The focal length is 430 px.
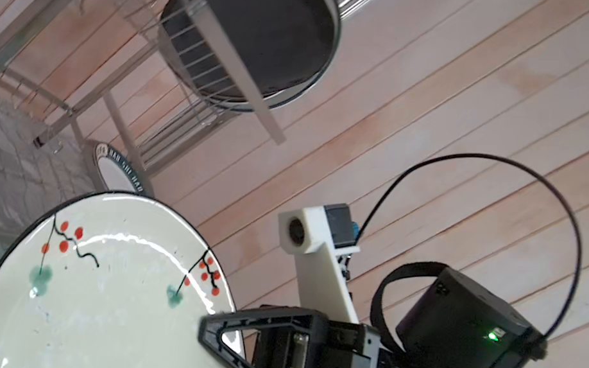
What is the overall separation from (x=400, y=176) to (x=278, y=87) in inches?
17.14

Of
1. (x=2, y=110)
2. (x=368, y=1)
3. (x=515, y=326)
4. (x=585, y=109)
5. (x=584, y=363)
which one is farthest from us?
(x=368, y=1)

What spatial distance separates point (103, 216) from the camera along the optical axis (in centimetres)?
19.6

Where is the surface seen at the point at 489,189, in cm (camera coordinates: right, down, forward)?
(30.9, 1.1, 87.6)

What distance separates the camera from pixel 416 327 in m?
0.353

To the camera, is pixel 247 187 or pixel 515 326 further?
pixel 247 187

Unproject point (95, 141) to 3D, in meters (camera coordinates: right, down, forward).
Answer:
(-0.400, -0.082, 0.806)

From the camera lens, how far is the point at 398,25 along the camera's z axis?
958 mm

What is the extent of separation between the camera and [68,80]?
2.205 ft

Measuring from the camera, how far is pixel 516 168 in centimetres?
87.9

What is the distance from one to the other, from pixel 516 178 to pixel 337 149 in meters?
0.285

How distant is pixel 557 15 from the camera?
0.924 metres

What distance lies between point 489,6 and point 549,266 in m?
0.439

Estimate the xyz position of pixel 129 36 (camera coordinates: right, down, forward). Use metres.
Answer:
(-0.280, -0.237, 0.696)

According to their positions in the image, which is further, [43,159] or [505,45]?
[505,45]

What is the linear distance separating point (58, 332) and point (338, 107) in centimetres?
82.4

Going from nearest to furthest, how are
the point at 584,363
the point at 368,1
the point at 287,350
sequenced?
the point at 287,350 → the point at 584,363 → the point at 368,1

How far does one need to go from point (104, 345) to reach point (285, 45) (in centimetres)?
39.0

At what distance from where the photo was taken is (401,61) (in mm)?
943

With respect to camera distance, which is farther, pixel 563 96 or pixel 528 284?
pixel 563 96

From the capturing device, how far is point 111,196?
21.0cm

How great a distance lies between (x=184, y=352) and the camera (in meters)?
0.237

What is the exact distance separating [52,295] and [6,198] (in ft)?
1.305
